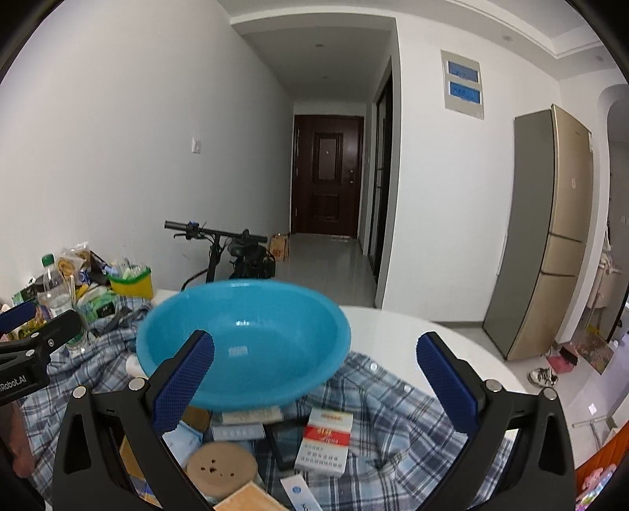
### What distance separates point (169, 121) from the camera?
That's 0.95 m.

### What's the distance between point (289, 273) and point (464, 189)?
Roughly 1.98 m in a straight line.

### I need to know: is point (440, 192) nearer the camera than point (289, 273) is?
yep

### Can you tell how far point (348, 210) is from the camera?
I'd say 4.21 m.

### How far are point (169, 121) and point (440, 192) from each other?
1.70 m

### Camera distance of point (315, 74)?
Estimated at 2.41 m.

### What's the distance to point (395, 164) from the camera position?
Maybe 1.48 m.

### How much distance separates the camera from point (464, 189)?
Close to 1.37 m.

